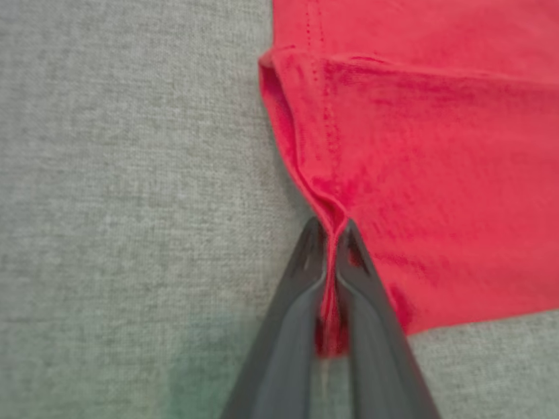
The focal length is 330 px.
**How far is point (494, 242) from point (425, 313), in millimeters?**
34 mm

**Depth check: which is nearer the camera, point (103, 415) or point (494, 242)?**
point (103, 415)

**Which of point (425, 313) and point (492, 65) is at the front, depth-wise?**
point (425, 313)

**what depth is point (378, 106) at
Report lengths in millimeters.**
105 mm

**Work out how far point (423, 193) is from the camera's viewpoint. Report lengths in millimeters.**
98 mm

